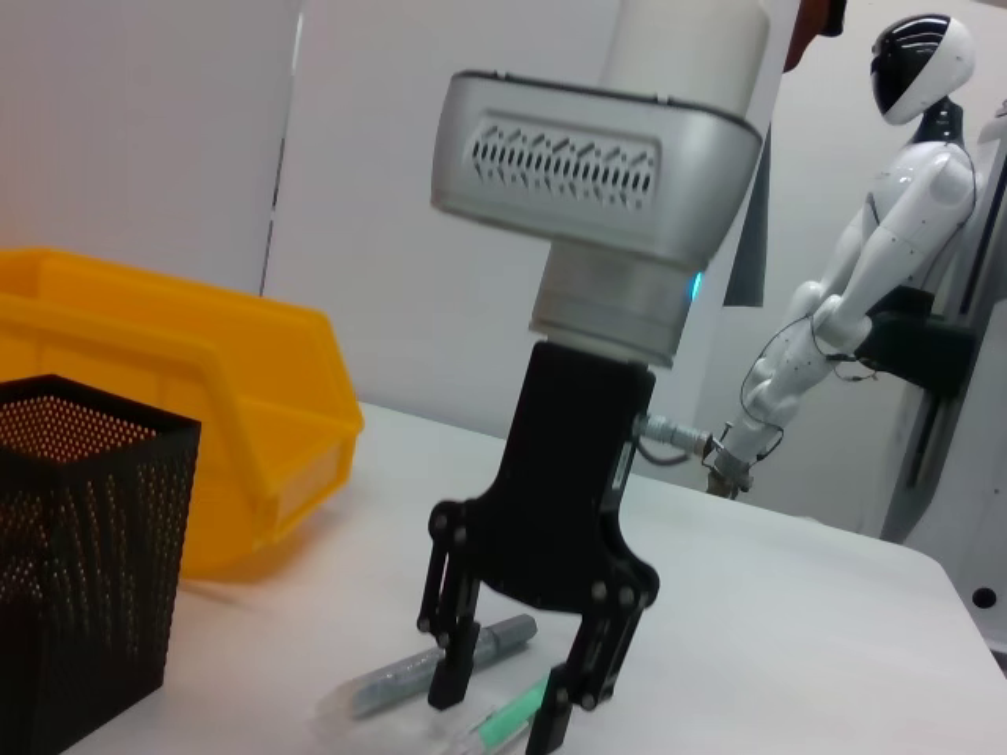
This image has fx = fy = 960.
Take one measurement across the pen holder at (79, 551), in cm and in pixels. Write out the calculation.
Physical span ≈ 12.2 cm
Opposite edges: (100, 390), (100, 725)
Span in the image = 725 − 390 = 335 px
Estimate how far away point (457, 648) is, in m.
0.369
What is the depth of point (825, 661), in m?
0.523
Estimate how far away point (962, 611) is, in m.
0.636
